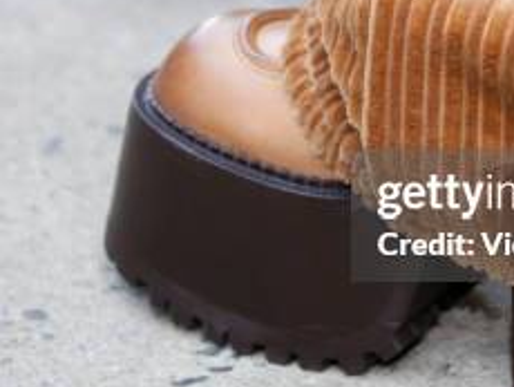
Depth of the dark brown platform boot at (x=302, y=227) from the viewer?
a. 201.3 centimeters b. 119.3 centimeters
Answer: b
Report the depth value at the chunky platform sole at (x=253, y=253).
a. 34.5 centimeters b. 224.4 centimeters c. 120.2 centimeters d. 64.4 centimeters
Answer: c
